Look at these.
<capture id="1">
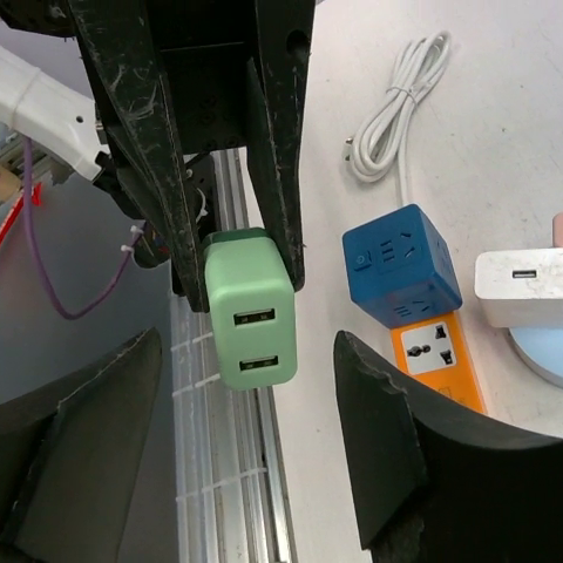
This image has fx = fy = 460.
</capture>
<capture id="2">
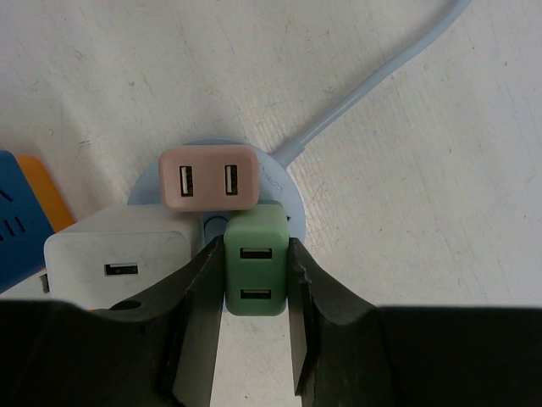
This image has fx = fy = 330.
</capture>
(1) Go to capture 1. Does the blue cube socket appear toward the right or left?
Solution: right
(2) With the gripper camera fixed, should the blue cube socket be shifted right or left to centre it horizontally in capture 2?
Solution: right
